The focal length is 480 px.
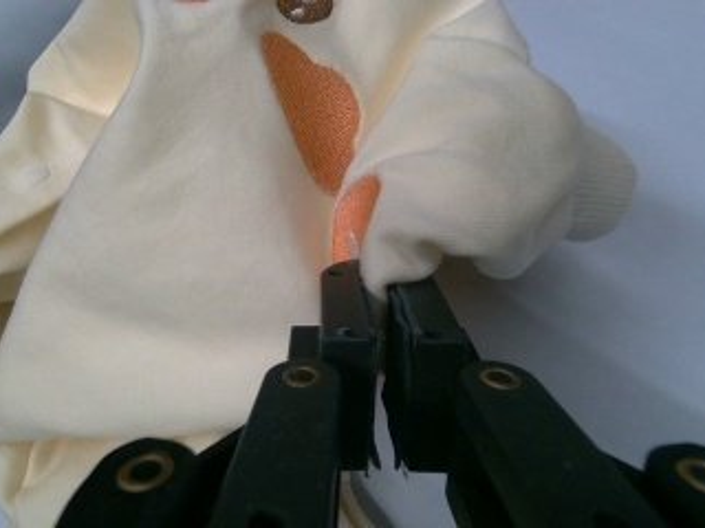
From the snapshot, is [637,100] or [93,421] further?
[637,100]

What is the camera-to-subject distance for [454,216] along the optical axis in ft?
0.301

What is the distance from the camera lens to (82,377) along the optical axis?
0.148m

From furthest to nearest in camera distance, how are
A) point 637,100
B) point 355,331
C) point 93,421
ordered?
point 637,100 → point 93,421 → point 355,331

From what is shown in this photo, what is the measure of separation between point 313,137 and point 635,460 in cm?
12.8

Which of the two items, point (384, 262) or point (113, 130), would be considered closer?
point (384, 262)

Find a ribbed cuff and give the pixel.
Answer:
(595, 192)

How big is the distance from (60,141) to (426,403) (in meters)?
0.183

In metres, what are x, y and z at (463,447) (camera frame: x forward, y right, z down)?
(0.070, 0.016, 0.026)

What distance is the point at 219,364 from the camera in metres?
0.131

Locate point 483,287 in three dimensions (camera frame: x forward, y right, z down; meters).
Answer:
(0.158, 0.042, 0.008)

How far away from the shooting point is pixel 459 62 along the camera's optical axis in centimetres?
11.5

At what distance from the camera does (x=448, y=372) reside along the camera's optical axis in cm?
7.6

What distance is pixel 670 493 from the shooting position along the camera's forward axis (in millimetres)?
54

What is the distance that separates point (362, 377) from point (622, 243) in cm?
11.4

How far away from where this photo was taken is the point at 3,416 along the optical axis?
6.07 inches

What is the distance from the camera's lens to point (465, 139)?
0.097 m

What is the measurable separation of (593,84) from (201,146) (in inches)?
5.57
